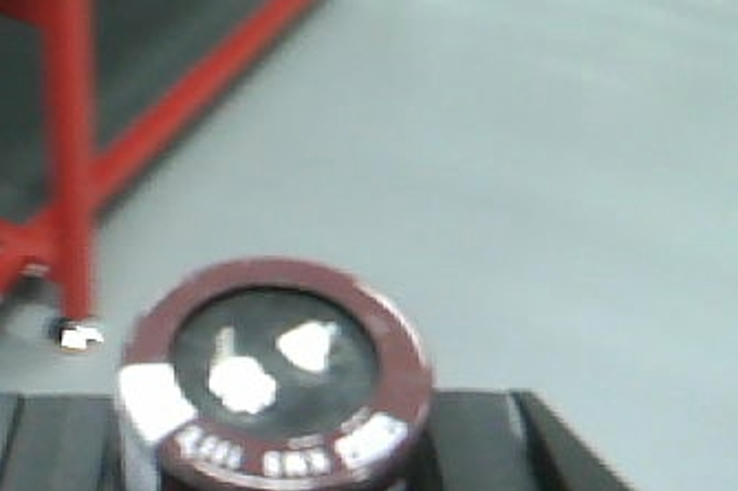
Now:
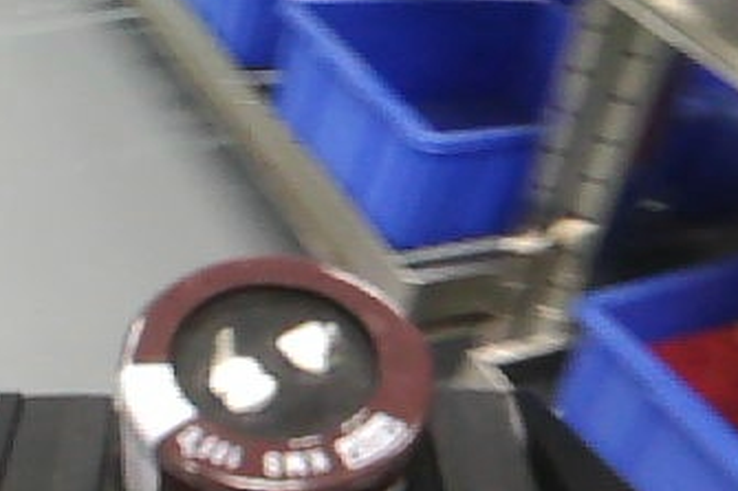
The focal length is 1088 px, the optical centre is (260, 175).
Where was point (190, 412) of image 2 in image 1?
moved
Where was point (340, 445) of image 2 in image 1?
moved
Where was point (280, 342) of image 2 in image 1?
moved
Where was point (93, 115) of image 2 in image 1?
[564, 111]
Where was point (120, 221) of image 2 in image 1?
[574, 204]
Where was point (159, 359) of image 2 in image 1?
moved
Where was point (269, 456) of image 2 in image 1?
moved
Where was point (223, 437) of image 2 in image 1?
moved
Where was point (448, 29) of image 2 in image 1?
out of view
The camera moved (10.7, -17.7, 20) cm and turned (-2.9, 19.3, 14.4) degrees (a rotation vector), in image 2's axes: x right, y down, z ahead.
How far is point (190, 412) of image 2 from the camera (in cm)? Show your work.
In image 1: it moved, so can't triangulate
Estimated depth ≈ 10.8 cm
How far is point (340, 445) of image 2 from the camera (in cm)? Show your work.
In image 1: it moved, so can't triangulate
Estimated depth ≈ 10.7 cm
